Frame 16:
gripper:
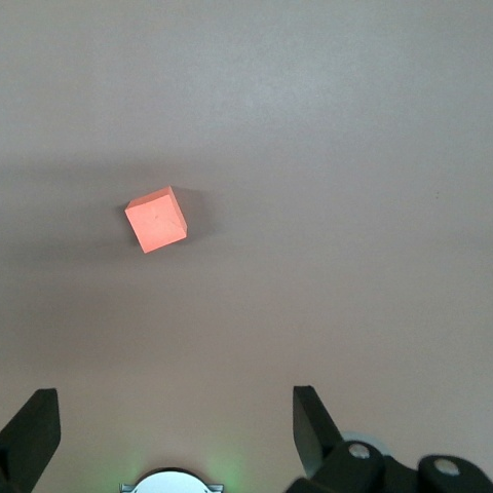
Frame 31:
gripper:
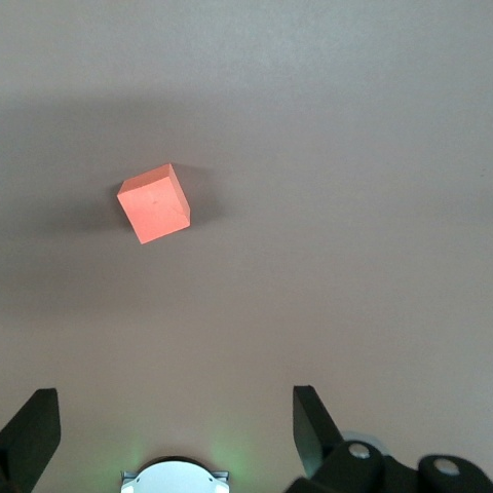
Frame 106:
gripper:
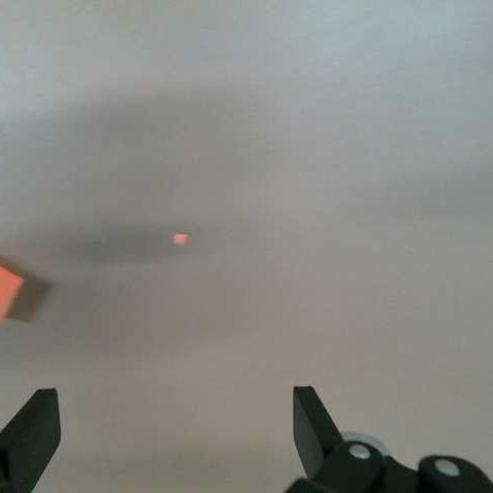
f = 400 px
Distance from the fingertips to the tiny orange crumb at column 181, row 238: 247 mm.
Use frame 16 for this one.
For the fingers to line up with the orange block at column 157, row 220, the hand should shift 43 mm to the left.
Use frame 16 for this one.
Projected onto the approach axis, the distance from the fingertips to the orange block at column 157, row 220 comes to 350 mm.
